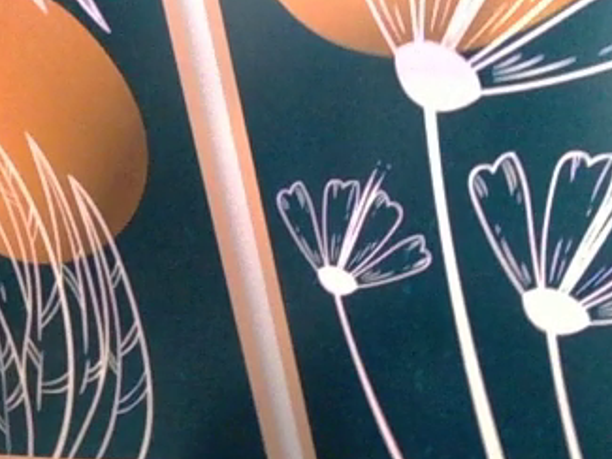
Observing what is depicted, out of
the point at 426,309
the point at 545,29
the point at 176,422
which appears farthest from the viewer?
the point at 176,422

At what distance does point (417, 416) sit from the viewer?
54.9 cm

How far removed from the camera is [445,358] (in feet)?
1.728

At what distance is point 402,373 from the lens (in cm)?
54.2

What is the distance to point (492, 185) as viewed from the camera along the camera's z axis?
47.8 centimetres

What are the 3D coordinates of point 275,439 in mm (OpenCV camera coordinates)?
(-24, 170, 601)

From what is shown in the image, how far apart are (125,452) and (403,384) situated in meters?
0.278

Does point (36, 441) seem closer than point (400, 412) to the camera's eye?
No

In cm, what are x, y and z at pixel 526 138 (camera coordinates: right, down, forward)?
(13.6, -5.6, 46.2)

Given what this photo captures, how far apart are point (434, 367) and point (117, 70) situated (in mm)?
317

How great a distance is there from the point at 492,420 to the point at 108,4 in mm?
406

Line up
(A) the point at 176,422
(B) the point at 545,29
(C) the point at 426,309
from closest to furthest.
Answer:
(B) the point at 545,29 < (C) the point at 426,309 < (A) the point at 176,422

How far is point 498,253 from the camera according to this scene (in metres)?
0.491

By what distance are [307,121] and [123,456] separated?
1.188 feet

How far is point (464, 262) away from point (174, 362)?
25.8cm

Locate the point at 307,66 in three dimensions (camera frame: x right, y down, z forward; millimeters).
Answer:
(1, -108, 497)

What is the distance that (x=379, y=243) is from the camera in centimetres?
51.8

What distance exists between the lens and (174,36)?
0.524m

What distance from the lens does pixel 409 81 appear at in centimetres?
47.6

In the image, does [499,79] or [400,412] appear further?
[400,412]

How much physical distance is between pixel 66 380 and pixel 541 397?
1.339 ft

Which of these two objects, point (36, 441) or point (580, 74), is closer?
point (580, 74)

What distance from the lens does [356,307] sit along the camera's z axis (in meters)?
0.539
